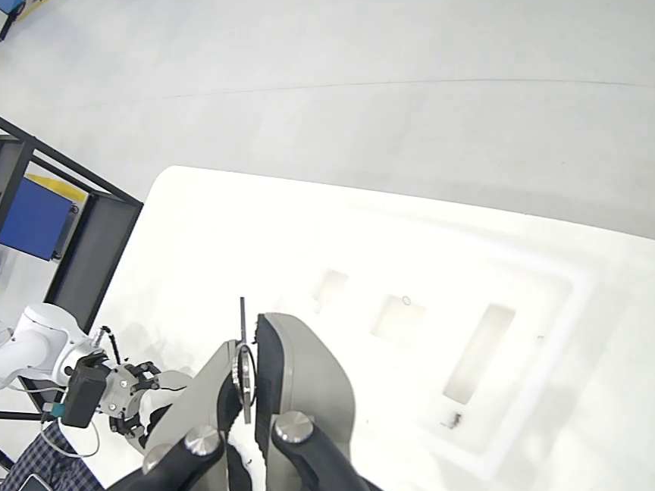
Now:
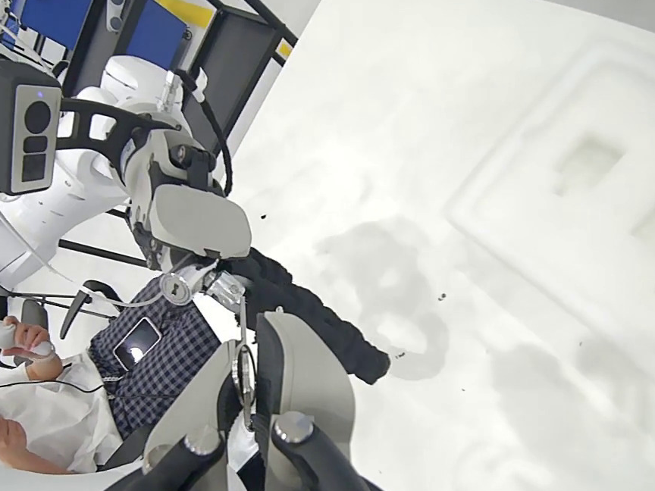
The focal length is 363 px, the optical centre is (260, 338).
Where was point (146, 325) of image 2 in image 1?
[35, 482]
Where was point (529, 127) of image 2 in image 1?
[292, 269]
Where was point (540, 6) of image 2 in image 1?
[288, 185]
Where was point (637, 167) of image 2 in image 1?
[363, 284]
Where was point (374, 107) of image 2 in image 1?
[197, 264]
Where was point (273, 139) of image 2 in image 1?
[129, 295]
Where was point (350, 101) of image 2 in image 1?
[180, 262]
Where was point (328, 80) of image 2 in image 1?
[163, 247]
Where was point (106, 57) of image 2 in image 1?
out of view
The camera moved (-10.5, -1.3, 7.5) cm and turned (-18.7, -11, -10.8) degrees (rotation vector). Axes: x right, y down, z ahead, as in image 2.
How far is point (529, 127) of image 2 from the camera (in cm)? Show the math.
Same point in image 1: (292, 269)
Lens distortion: too large to triangulate
Estimated depth ≈ 33.1 cm
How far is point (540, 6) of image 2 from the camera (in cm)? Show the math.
Same point in image 1: (288, 185)
Lens distortion: too large to triangulate
Estimated depth ≈ 33.4 cm
